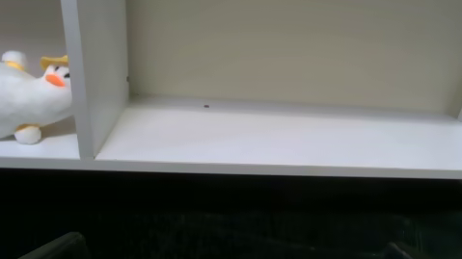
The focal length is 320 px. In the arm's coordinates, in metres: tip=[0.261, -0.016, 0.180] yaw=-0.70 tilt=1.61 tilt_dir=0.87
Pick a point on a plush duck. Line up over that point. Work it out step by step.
Plush duck: pixel (5, 102)
Spot straight below the gripper: below the picture
Offset right in the picture ≈ -0.216 m
Offset up in the picture ≈ 0.195 m
Picture right, in the arm's axes = (cos(yaw), sin(yaw)) = (cos(-0.70), sin(-0.70)) = (0.765, -0.644)
Picture up, in the arm's axes = (-sin(yaw), cos(yaw)) = (0.644, 0.765)
Move = offset right · picture right + offset up · picture up = -0.216 · (0.765, -0.644) + 0.195 · (0.644, 0.765) = (-0.040, 0.288) m
Goal = tip + move = (0.261, -0.016) + (-0.040, 0.288) = (0.221, 0.272) m
Length of the move = √((-0.040)² + 0.288²) = 0.291 m
Lined up to begin with (within 0.02 m)? 0.291 ≥ 0.02, so no
